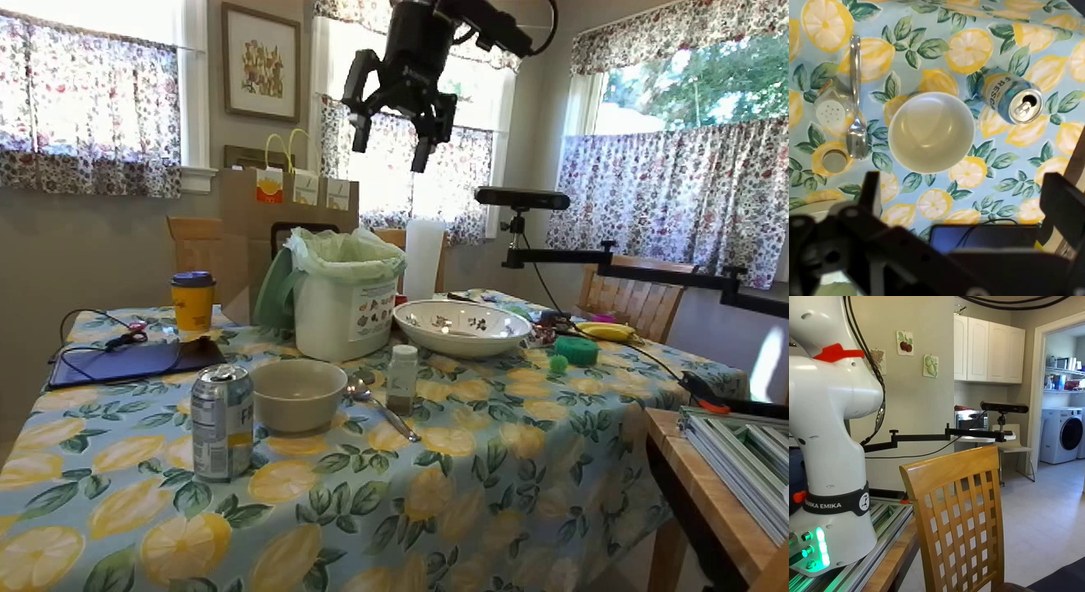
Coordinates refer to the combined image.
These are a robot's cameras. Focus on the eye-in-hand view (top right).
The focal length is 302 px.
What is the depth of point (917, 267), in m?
0.08
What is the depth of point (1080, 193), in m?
0.13
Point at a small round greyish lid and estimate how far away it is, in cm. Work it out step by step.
Location: (834, 161)
Opposite edges: (826, 152), (843, 169)
Span in pixels = √((843 - 826)² + (169 - 152)²) = 24 px
Physical span ≈ 4.3 cm
Depth = focal length × physical span / span in pixels = 302 × 4.3 / 24 = 54.1 cm
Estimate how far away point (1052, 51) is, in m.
0.53
